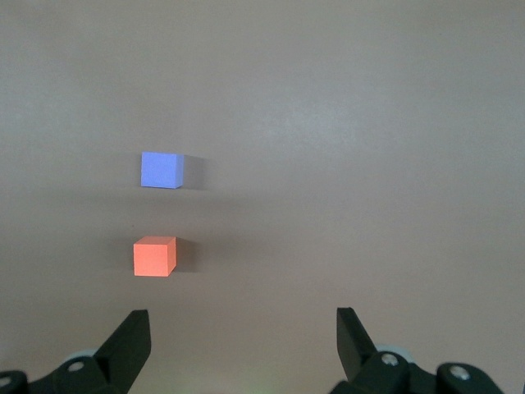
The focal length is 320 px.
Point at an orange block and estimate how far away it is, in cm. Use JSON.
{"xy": [153, 256], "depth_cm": 57.6}
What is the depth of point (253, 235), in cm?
63.3
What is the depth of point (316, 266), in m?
0.644
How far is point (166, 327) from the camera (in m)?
0.661
